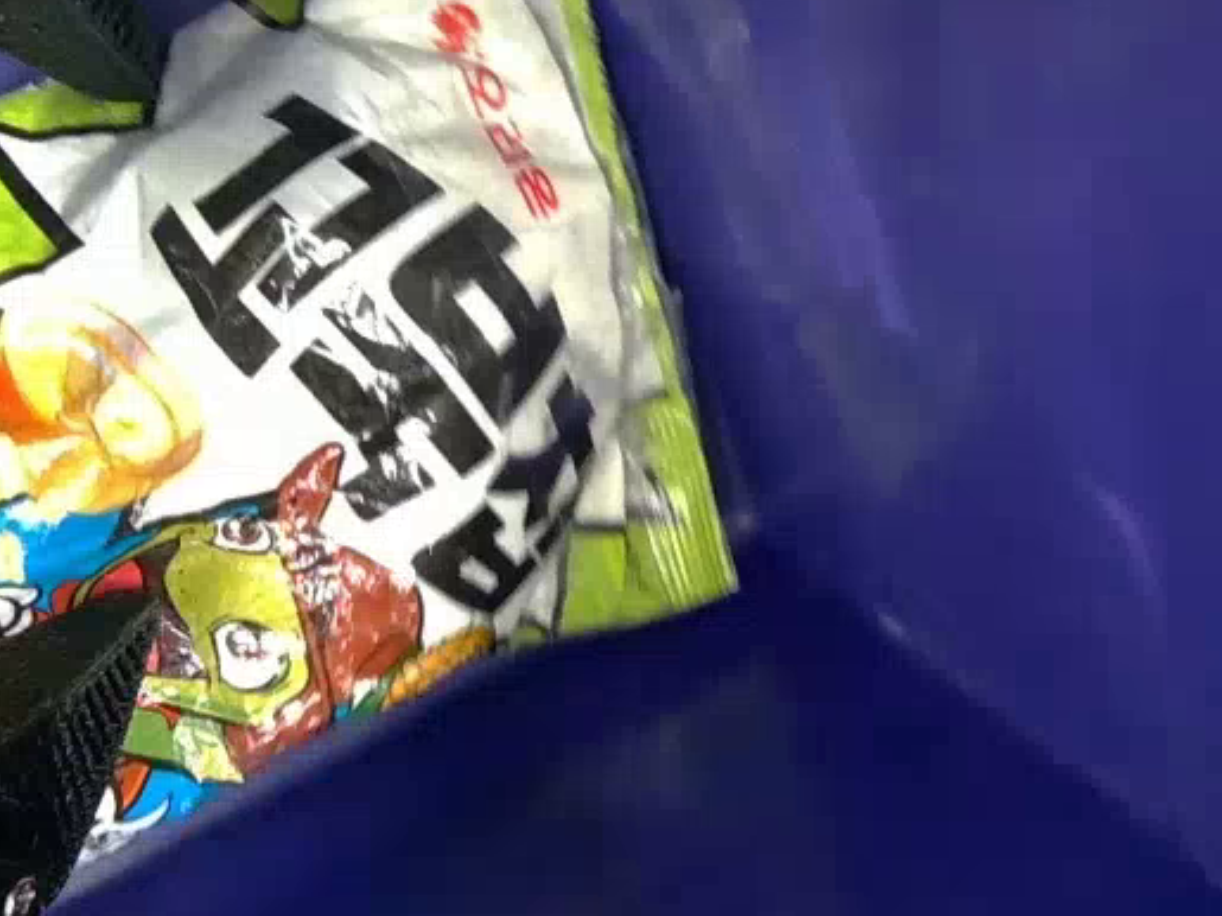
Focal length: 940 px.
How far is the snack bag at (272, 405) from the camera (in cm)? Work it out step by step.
Real span ~ 12.4 cm
Endpoints: (151, 114), (396, 704)
Span in pixels = sqrt((396 - 151)**2 + (704 - 114)**2) = 639 px
Distance = focal length * real span / span in pixels = 940 * 12.4 / 639 = 18.2 cm
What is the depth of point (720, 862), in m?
0.175
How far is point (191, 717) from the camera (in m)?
0.175
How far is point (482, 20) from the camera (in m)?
0.182
